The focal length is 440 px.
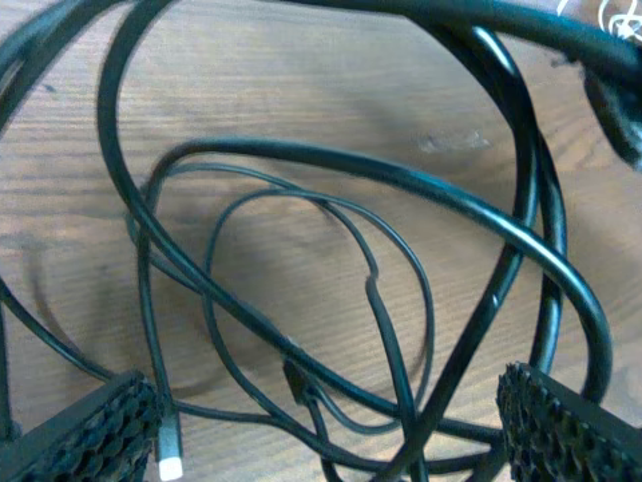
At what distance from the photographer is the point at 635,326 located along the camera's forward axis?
36.7 centimetres

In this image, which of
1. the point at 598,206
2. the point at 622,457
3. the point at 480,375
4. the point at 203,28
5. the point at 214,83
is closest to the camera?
the point at 622,457

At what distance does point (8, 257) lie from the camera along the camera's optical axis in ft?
0.747

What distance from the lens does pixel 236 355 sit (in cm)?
24.4

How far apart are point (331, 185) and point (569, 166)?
0.919 ft

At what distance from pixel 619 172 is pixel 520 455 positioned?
49.3cm

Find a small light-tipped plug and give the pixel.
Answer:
[169,461]

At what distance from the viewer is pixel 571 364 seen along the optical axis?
0.322 meters

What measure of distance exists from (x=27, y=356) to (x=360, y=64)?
343 millimetres

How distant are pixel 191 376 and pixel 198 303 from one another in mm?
41

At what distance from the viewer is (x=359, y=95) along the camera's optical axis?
382mm

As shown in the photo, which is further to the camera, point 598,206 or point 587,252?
point 598,206

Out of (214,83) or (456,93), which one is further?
(456,93)

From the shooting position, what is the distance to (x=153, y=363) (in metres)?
0.226

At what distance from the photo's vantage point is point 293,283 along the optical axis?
0.277 m

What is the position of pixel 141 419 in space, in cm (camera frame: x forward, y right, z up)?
(9.3, -3.9, -3.8)

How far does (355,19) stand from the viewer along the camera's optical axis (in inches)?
17.15

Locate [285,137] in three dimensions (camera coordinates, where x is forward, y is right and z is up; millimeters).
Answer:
(331, -27, 79)
